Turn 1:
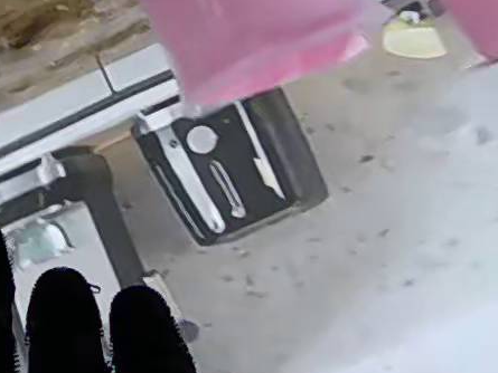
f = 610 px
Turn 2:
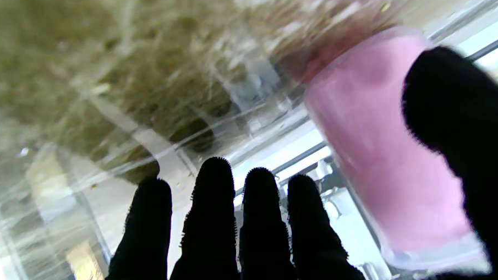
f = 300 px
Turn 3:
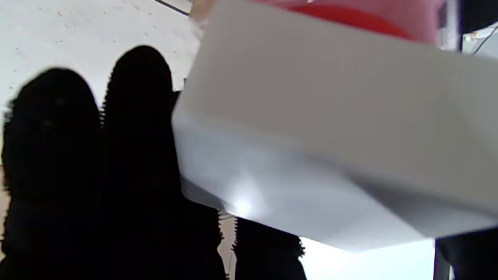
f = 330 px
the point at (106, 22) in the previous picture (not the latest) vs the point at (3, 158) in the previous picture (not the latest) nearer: the point at (106, 22) in the previous picture (not the latest)
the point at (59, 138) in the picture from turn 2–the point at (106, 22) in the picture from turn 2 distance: 39 millimetres
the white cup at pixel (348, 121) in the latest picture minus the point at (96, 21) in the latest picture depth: -434 millimetres
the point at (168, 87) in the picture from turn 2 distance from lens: 76 millimetres
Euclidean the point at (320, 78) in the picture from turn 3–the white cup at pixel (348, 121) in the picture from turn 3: 11 millimetres
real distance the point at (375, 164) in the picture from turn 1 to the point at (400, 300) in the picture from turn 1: 92 millimetres
